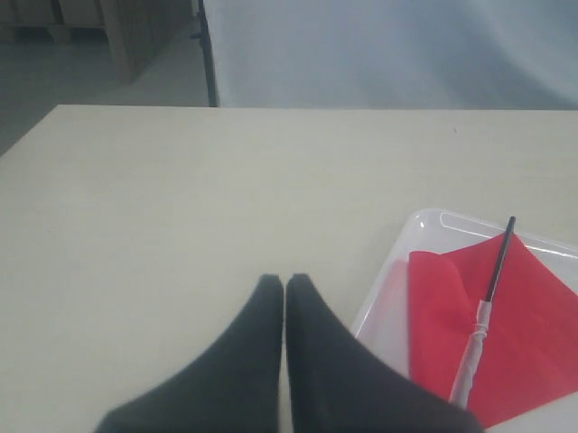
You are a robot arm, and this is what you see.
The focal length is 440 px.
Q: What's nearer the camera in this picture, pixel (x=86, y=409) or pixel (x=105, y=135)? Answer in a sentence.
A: Of pixel (x=86, y=409) and pixel (x=105, y=135), the one in front from the camera's view is pixel (x=86, y=409).
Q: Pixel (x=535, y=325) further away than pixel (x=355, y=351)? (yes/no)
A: yes
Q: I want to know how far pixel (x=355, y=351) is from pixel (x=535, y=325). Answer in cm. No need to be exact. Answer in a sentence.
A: distance from pixel (x=355, y=351) to pixel (x=535, y=325) is roughly 31 cm
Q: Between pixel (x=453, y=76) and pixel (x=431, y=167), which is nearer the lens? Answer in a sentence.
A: When pixel (x=431, y=167) and pixel (x=453, y=76) are compared by distance to the camera, the closer is pixel (x=431, y=167).
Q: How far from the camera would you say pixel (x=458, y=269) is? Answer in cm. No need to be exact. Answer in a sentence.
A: Along the camera's viewing axis, pixel (x=458, y=269) is 37 cm out.
